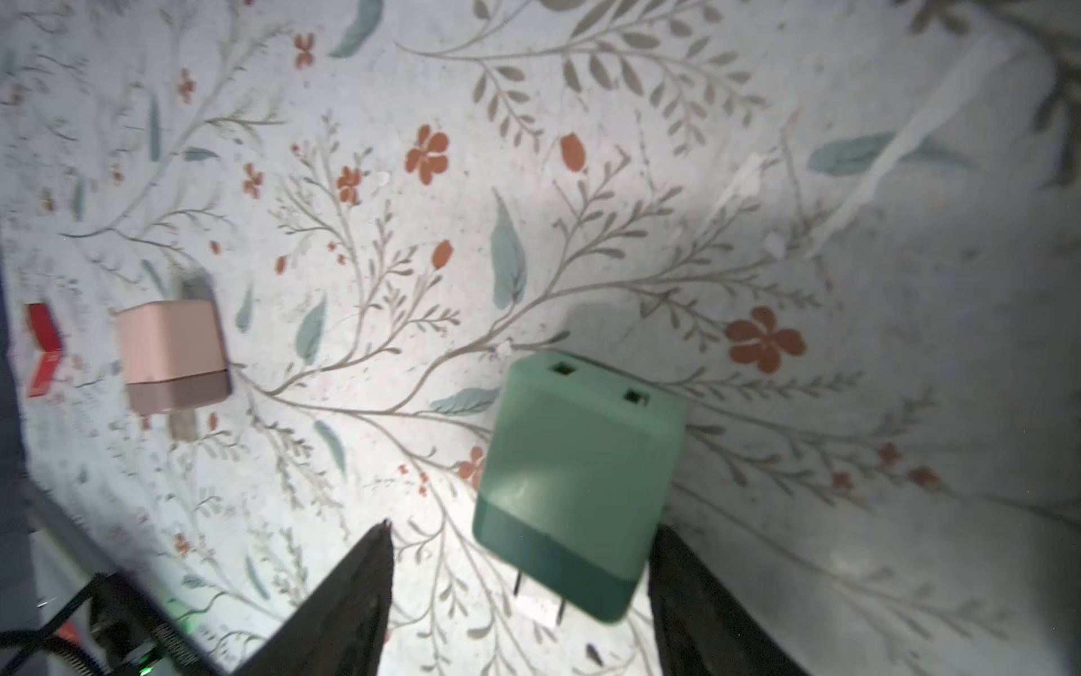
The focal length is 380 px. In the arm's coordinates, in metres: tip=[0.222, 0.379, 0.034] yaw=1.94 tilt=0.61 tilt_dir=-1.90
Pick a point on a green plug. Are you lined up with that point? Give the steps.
Green plug: pixel (576, 468)
Spot straight below the gripper: (516, 545)
Gap right in the picture ~ 0.017 m
Gap up in the picture ~ 0.025 m
Picture right, in the arm's axes = (cos(yaw), sin(yaw)) = (cos(1.94), sin(1.94)) = (-0.361, 0.933)
Picture up, in the arm's axes = (-sin(yaw), cos(yaw)) = (-0.933, -0.361)
Move = gap right * picture right + gap up * picture up = 0.017 * (-0.361, 0.933) + 0.025 * (-0.933, -0.361) = (-0.029, 0.007) m
Target = tip + move = (0.222, 0.379) + (-0.029, 0.007) = (0.193, 0.386) m
Distance to move = sqrt((-0.029)**2 + 0.007**2) = 0.030 m
Lined up (within 0.02 m)? 0.030 >= 0.02, so no
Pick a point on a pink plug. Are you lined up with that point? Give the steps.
Pink plug: pixel (169, 351)
Spot straight below the gripper: (516, 545)
Gap right in the picture ~ -0.169 m
Gap up in the picture ~ 0.035 m
Picture right, in the arm's axes = (cos(yaw), sin(yaw)) = (cos(1.94), sin(1.94)) = (-0.361, 0.933)
Picture up, in the arm's axes = (-sin(yaw), cos(yaw)) = (-0.933, -0.361)
Move = gap right * picture right + gap up * picture up = -0.169 * (-0.361, 0.933) + 0.035 * (-0.933, -0.361) = (0.028, -0.170) m
Target = tip + move = (0.222, 0.379) + (0.028, -0.170) = (0.250, 0.209) m
Distance to move = sqrt(0.028**2 + (-0.170)**2) = 0.172 m
Lined up (within 0.02 m)? 0.172 >= 0.02, so no
